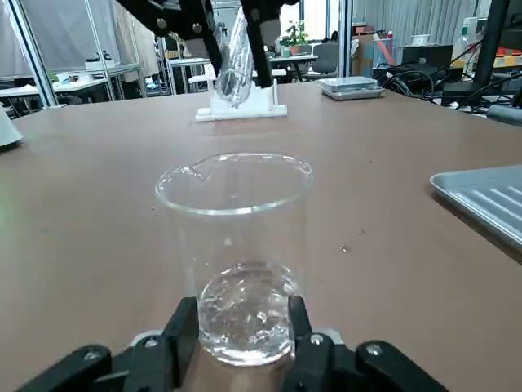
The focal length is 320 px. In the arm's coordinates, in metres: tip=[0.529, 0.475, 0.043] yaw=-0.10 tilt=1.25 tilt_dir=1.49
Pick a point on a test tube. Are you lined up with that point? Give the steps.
Test tube: pixel (234, 77)
Spot straight below the gripper: (249, 350)
Offset right in the picture ~ -0.011 m
Offset up in the picture ~ 0.194 m
Picture right, in the arm's axes = (cos(yaw), sin(yaw)) = (cos(-0.10), sin(-0.10)) = (0.995, -0.100)
Picture up, in the arm's axes = (-sin(yaw), cos(yaw)) = (0.100, 0.995)
Move = offset right * picture right + offset up * picture up = -0.011 * (0.995, -0.100) + 0.194 * (0.100, 0.995) = (0.008, 0.194) m
Target = tip + move = (0.529, 0.475) + (0.008, 0.194) = (0.537, 0.669) m
Distance to move = sqrt(0.008**2 + 0.194**2) = 0.194 m
Lined up (within 0.02 m)? 0.194 >= 0.02, so no
